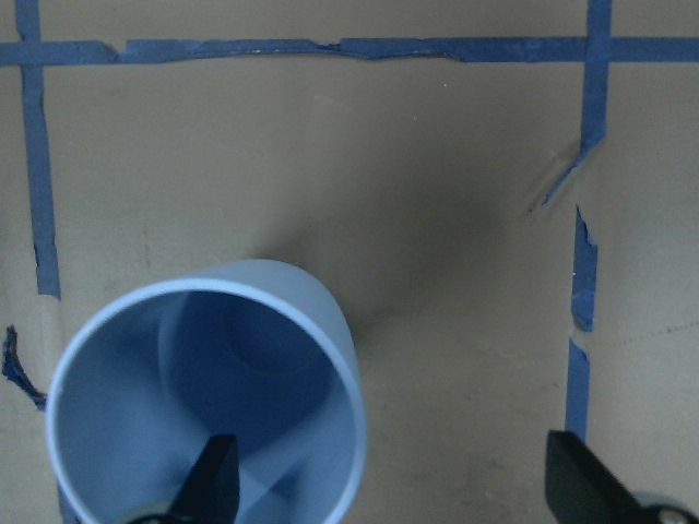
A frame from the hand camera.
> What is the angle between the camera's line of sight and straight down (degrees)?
Around 9 degrees
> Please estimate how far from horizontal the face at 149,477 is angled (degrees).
Around 85 degrees
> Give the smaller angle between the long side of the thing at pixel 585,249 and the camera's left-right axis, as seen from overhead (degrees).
Around 89 degrees
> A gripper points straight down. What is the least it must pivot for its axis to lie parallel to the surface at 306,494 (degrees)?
Around 2 degrees
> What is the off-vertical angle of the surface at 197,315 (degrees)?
Around 11 degrees
